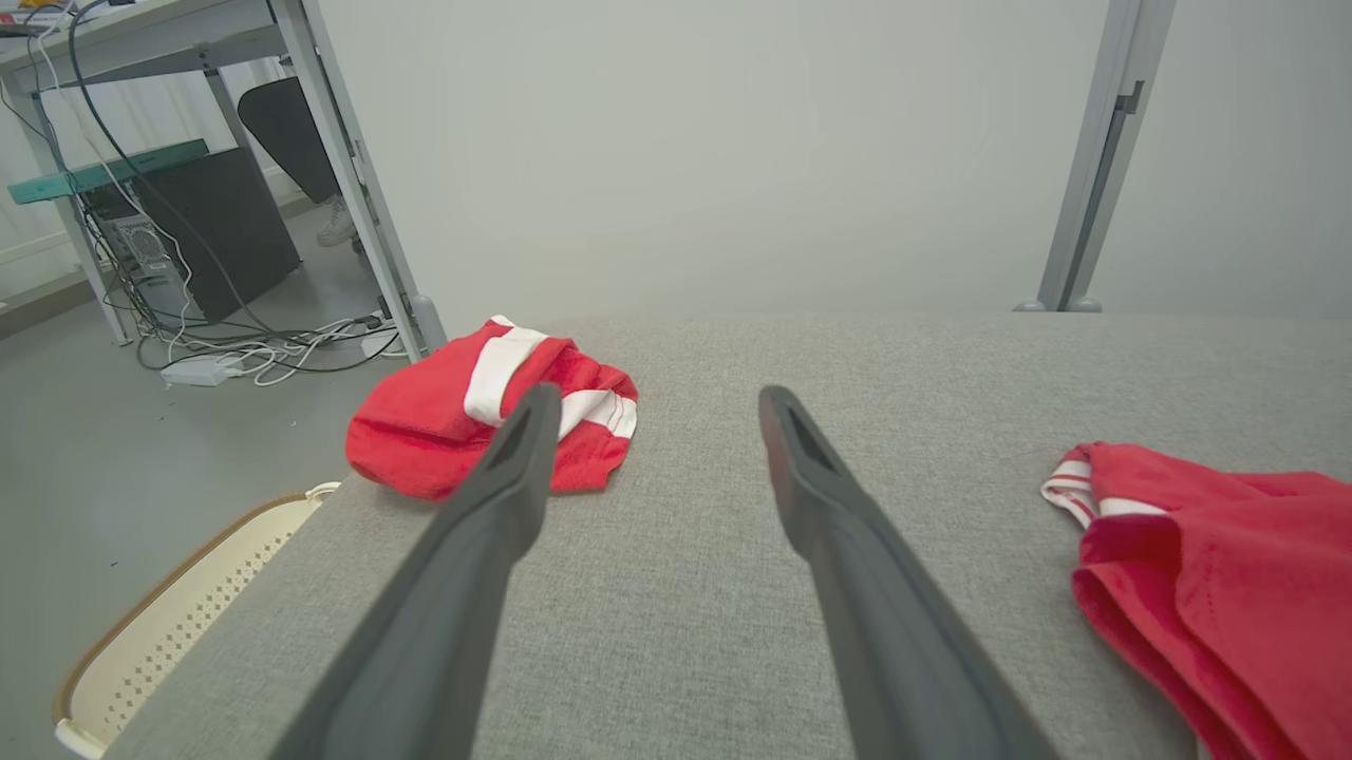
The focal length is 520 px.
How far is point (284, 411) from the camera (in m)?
1.081
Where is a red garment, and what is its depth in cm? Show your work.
Location: (434, 410)
Opposite edges: (355, 415), (636, 397)
Size in the image = sqrt((636 - 355)**2 + (415 - 397)**2) = 282 px
Real size ~ 16.8 cm
Distance from the camera = focal length * real size / size in the image = 520 * 16.8 / 282 = 31.0 cm
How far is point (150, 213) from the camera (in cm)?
133.1
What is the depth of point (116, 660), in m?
0.458
